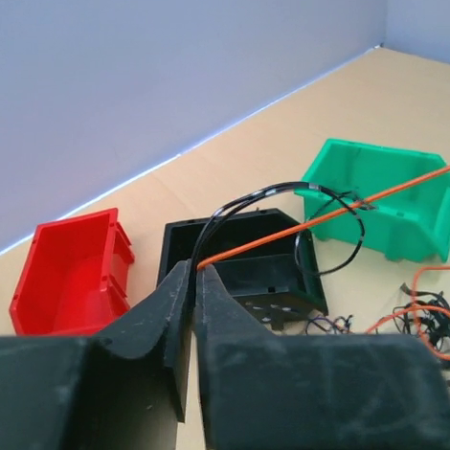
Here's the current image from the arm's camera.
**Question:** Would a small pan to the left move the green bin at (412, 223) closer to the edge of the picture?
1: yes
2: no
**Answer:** 1

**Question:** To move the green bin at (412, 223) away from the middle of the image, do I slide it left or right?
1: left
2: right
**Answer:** 2

